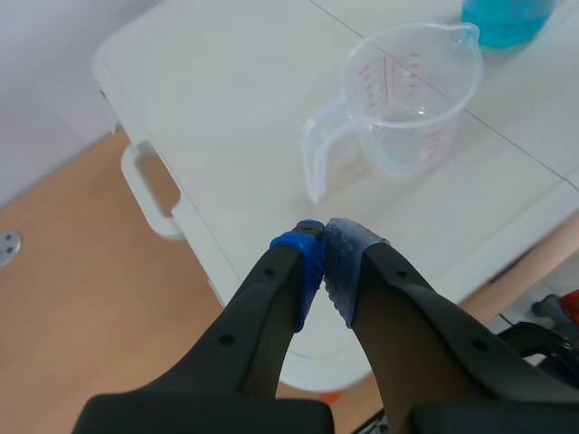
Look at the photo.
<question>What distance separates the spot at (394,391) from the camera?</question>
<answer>8.8 cm</answer>
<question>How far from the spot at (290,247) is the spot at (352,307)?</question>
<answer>2.8 cm</answer>
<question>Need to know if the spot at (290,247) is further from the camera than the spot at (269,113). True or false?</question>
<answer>false</answer>
